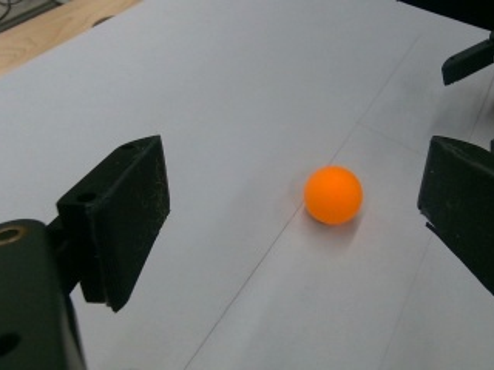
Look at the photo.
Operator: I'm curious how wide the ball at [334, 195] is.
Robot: About 4.0 centimeters
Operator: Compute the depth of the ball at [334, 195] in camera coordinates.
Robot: About 21.5 centimeters
